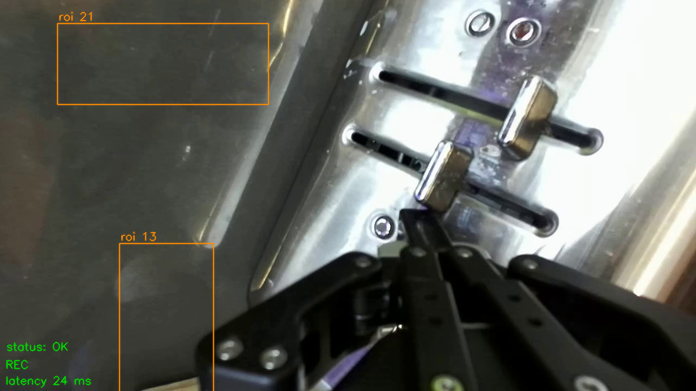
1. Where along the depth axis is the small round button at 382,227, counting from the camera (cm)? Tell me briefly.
About 18.5 cm from the camera.
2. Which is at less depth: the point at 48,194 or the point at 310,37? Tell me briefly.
The point at 48,194, I think.
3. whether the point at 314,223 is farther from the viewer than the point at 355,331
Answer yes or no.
Yes.
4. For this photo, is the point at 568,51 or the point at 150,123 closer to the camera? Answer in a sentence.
The closer one is the point at 568,51.
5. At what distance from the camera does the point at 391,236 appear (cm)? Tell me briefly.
Roughly 18.2 cm.
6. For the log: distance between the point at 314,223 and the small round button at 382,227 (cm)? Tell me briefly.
Estimated: 4.1 cm.
